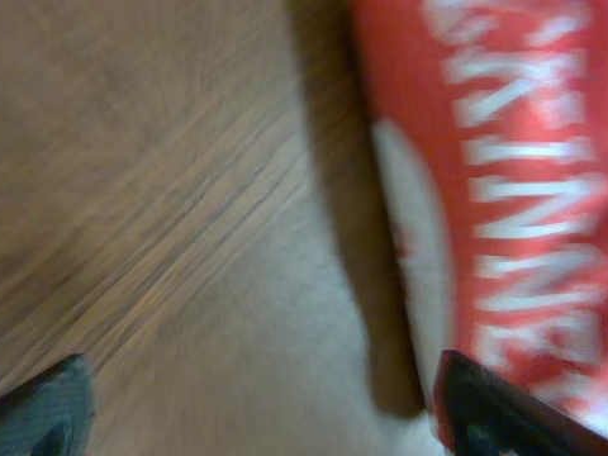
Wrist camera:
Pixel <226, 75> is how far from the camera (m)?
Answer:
0.131
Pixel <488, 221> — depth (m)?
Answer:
0.146
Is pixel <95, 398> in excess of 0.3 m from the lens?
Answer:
nope
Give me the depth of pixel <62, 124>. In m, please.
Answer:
0.105
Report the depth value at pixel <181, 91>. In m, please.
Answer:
0.123
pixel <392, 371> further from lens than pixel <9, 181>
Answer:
yep
